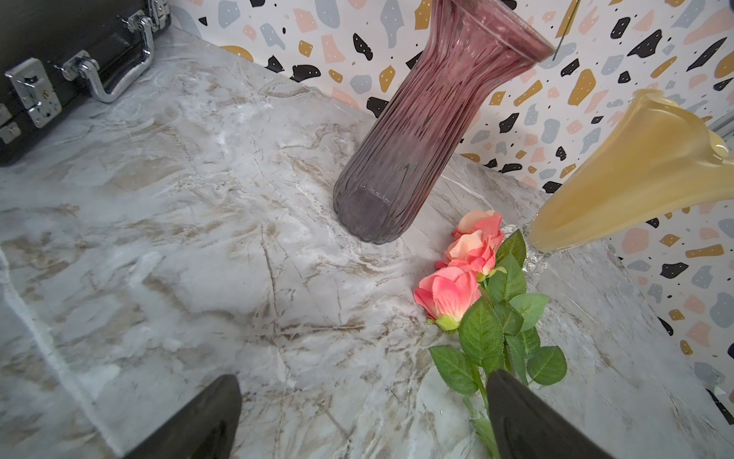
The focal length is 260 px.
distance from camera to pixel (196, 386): 6.9in
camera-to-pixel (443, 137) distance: 8.8in
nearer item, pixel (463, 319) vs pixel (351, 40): pixel (463, 319)
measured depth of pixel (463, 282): 10.5in
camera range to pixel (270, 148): 12.7in
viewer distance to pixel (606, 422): 12.3in
